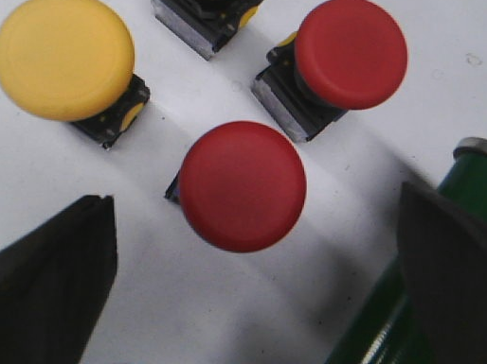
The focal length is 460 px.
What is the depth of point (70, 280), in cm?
8.8
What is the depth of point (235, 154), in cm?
13.6
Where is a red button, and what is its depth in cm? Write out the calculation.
Pixel: (242, 179)
Edge pixels: (242, 122), (242, 251)
Span in pixels = 251 - 122 = 129 px
Actual span ≈ 3.7 cm
Depth = focal length × actual span / span in pixels = 460 × 3.7 / 129 = 13.2 cm
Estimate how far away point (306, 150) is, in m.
0.22
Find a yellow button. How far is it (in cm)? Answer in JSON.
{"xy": [63, 52], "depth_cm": 13.2}
